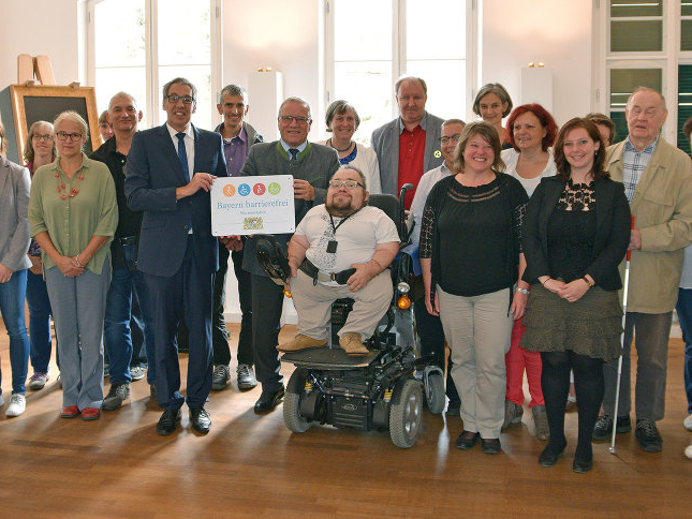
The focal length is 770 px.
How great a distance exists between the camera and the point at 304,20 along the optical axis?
7.78 meters

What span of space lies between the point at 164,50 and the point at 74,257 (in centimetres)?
482

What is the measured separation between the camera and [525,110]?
3.87 metres

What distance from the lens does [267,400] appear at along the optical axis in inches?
175

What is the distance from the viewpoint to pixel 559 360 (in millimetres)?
3455

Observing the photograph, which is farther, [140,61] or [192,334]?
[140,61]

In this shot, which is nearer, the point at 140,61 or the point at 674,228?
the point at 674,228

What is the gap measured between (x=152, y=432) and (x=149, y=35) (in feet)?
18.3

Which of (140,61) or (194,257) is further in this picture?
(140,61)

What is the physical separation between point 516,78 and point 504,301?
4446 millimetres

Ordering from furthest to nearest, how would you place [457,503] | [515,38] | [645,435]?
[515,38] → [645,435] → [457,503]

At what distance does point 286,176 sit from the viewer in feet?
13.2

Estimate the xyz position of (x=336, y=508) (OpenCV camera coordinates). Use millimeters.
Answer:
(-39, 1009, 3127)

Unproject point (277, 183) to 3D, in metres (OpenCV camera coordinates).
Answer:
(-0.36, -0.40, 4.06)

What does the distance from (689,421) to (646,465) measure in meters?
0.68

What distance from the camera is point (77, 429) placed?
163 inches

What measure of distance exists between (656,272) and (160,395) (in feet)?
8.39

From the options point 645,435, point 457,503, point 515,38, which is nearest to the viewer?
point 457,503

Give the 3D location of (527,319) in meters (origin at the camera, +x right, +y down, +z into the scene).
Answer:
(0.82, 0.27, 3.51)

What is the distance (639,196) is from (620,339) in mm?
703

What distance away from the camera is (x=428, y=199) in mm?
3790

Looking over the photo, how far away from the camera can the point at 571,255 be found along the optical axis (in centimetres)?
338

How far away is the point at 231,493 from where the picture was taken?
327cm
